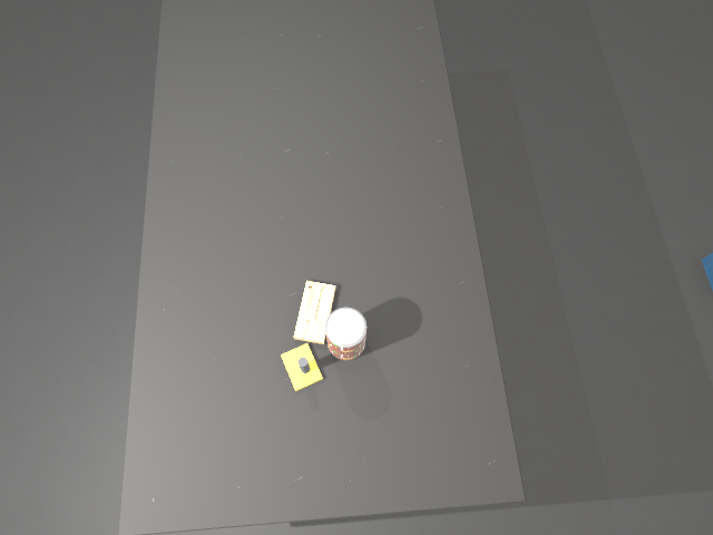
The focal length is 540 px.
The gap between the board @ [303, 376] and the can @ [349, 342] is 0.03 m.
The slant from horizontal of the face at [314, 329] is 0°.
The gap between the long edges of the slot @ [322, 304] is 0.02 m.
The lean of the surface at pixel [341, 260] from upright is 90°.
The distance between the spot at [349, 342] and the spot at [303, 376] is 0.14 m.
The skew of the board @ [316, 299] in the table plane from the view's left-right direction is 80°.
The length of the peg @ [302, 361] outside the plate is 0.06 m.
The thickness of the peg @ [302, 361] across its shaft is 0.02 m.
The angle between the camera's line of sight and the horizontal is 68°.
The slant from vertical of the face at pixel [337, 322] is 90°.
